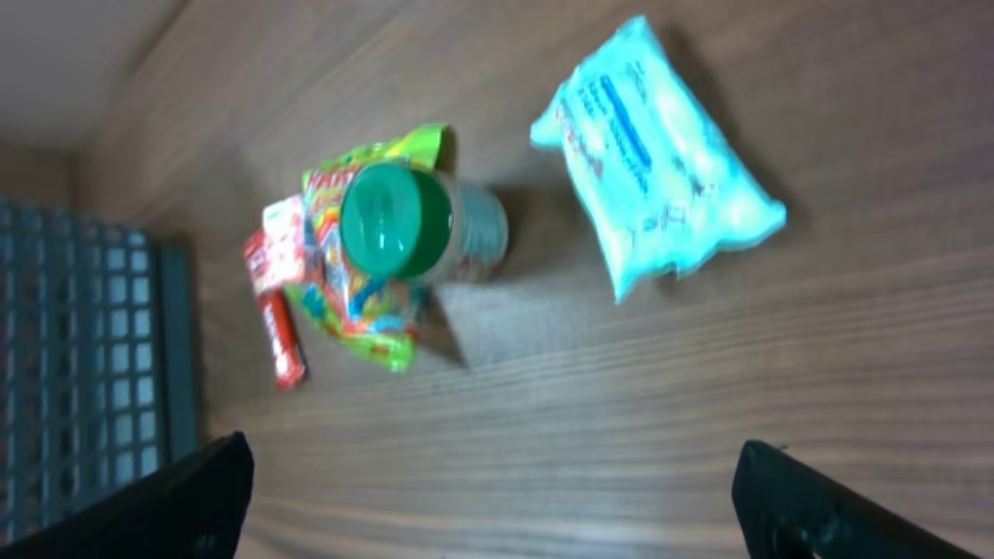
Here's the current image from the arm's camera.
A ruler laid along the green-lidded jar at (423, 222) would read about 0.099 meters.
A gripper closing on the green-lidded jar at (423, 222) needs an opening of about 0.059 meters.
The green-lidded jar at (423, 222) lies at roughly 0.257 meters from the camera.
